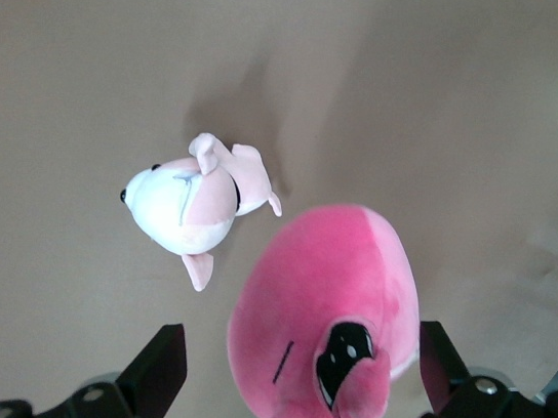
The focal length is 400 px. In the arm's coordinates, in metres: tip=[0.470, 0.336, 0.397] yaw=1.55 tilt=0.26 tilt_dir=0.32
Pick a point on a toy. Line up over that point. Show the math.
Toy: pixel (326, 326)
Where the gripper would land: (291, 125)
Gap right in the image: about 0.013 m
Gap up in the image: about -0.033 m
Image right, in the arm's axes = (cos(yaw), sin(yaw)) = (cos(1.55), sin(1.55)) = (0.021, 1.000)
Image up, in the arm's axes = (-sin(yaw), cos(yaw)) = (-1.000, 0.021)
Move = gap right * image right + gap up * image up = 0.013 * (0.021, 1.000) + (-0.033) * (-1.000, 0.021) = (0.033, 0.012) m
New position = tip + move = (0.470, 0.336) + (0.033, 0.012) = (0.503, 0.348) m
Length of the move = sqrt(0.033^2 + 0.012^2) = 0.035 m
Lined up to begin with (within 0.02 m)? 0.035 >= 0.02, so no
